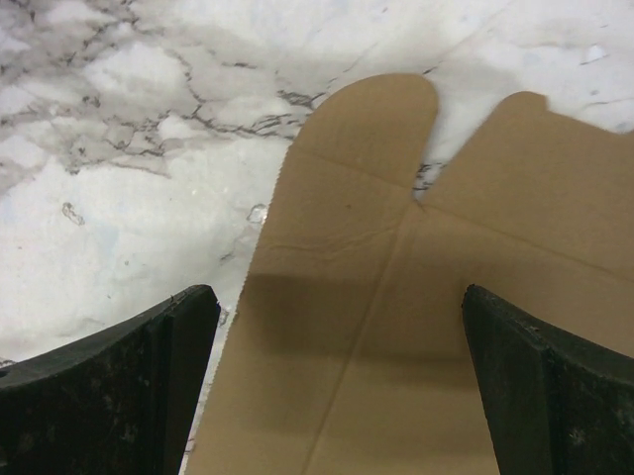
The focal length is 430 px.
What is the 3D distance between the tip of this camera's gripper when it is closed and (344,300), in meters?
0.019

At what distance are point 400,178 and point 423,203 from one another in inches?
0.49

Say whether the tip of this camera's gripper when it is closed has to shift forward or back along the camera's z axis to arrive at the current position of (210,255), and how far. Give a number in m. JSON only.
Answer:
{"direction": "forward", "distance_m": 0.031}

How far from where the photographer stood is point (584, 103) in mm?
140

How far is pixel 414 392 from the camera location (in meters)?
0.164

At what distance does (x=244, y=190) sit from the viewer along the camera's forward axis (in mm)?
173

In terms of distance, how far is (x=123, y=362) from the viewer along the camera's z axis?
0.308ft

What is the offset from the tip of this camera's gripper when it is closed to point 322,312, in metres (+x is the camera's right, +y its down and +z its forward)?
(-0.005, 0.010, 0.021)

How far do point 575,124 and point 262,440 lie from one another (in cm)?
17.3

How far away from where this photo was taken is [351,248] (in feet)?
0.539

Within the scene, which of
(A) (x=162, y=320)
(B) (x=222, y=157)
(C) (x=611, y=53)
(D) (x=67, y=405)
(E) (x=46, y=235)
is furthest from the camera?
(E) (x=46, y=235)

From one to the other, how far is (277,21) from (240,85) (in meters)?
0.028

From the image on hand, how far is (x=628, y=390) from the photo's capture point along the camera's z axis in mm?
56

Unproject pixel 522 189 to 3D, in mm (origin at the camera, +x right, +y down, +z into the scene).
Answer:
(73, -17, 147)

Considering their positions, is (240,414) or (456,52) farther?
(240,414)

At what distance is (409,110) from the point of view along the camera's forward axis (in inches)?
6.06

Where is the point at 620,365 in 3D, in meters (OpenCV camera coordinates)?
(0.055, 0.023, 0.072)

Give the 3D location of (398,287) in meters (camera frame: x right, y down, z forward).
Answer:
(0.031, 0.019, 0.161)

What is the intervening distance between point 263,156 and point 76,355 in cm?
10.1

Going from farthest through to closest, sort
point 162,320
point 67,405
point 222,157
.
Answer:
point 222,157, point 162,320, point 67,405

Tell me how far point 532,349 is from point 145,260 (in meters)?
0.155

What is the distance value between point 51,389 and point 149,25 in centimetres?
15.2

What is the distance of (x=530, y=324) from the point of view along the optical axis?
9.9 cm

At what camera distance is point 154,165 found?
18.2 cm

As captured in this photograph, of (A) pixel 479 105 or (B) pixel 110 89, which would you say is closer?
(A) pixel 479 105

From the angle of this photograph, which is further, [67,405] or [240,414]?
[240,414]

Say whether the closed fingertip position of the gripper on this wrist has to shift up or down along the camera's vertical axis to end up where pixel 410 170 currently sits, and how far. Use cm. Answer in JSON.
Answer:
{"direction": "up", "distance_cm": 4.4}
